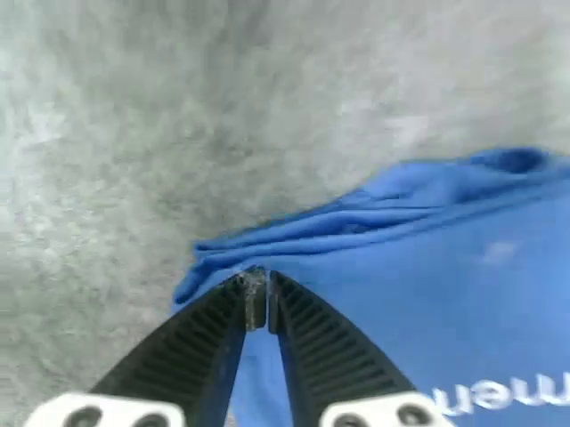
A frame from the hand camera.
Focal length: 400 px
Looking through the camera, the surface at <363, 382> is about 0.085m away.
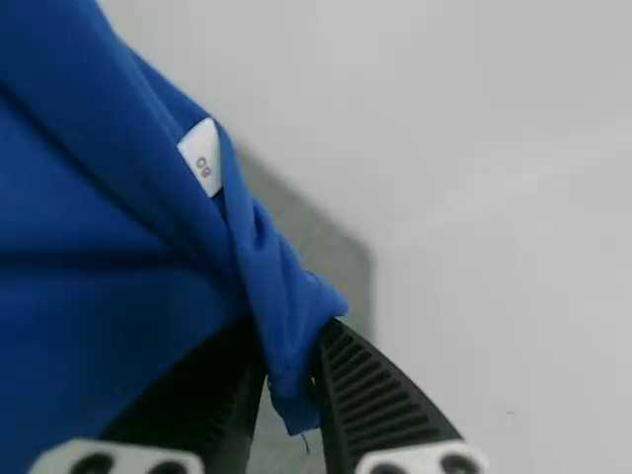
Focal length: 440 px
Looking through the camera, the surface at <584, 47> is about 0.512m away.
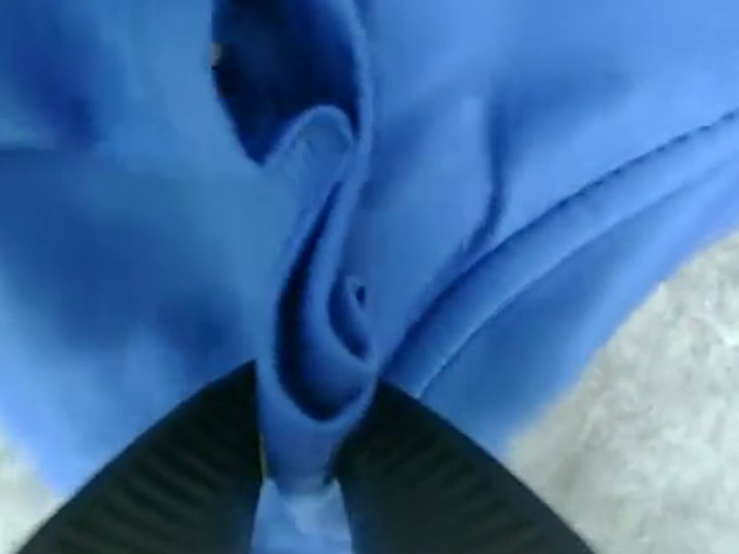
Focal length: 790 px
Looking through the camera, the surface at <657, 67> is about 0.120m away.
